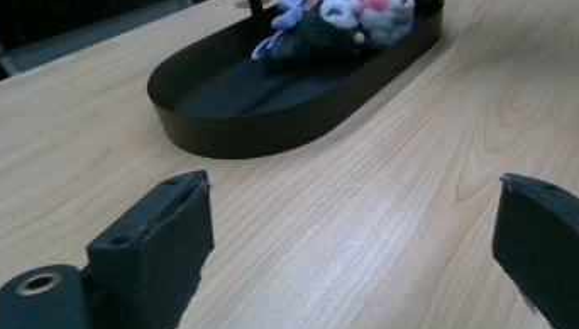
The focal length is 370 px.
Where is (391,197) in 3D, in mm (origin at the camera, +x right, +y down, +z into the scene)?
(54, 17, 189)

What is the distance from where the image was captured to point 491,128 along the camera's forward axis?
0.725ft

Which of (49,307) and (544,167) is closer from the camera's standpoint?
(49,307)

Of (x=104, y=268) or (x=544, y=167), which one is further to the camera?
(x=544, y=167)

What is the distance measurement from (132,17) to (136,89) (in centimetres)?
131.7

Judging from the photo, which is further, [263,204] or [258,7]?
[258,7]

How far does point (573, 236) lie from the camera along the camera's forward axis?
0.206ft

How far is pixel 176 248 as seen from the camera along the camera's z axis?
78 millimetres

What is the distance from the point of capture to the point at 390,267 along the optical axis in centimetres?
15.7

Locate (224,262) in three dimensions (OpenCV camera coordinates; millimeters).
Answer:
(-30, 46, 175)

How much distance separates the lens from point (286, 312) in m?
0.149

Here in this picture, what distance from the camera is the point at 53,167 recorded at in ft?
0.858

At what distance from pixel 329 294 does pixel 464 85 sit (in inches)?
7.71

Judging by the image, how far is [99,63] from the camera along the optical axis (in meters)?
0.409

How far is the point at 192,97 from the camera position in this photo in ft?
1.016

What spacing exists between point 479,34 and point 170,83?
0.916 feet

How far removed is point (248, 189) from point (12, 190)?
157 millimetres

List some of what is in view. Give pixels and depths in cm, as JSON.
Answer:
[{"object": "tray", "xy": [237, 128], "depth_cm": 22.2}, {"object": "toy", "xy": [339, 14], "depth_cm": 29.4}]
